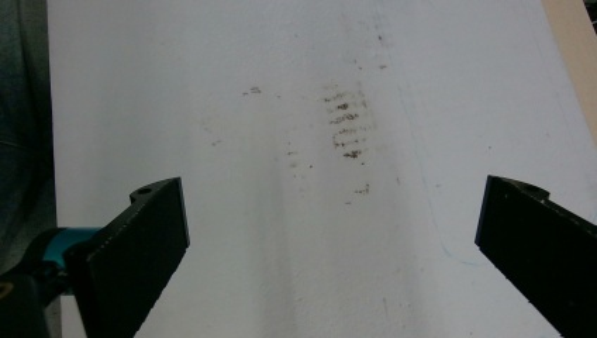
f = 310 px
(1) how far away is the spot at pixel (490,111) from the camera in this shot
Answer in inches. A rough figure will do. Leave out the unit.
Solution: 12
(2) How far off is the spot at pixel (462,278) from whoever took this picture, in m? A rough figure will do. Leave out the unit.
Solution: 0.27
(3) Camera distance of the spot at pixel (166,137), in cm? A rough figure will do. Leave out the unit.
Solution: 25
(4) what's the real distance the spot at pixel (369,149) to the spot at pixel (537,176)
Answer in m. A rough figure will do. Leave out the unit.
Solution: 0.17
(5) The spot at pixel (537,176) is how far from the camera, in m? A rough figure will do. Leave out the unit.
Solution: 0.30
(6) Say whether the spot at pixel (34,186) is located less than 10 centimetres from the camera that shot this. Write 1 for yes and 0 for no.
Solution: 0
